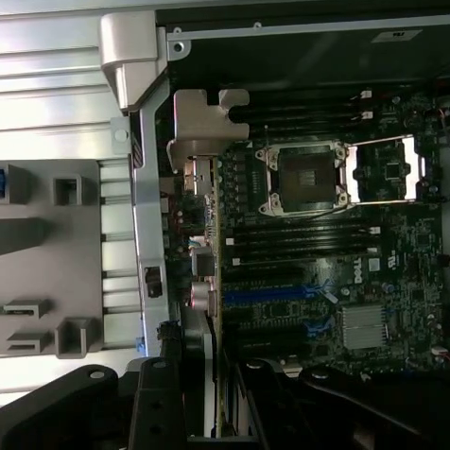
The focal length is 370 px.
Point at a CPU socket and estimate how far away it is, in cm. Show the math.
Location: (304, 171)
Edge pixels: (266, 181), (345, 175)
Apparent size = sqrt((345 - 266)**2 + (181 - 175)**2) = 79 px
True size ~ 8.0 cm
Distance = focal length * true size / apparent size = 370 * 8.0 / 79 = 37.5 cm
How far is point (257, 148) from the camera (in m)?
0.379
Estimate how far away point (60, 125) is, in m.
0.394
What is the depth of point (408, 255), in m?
0.389
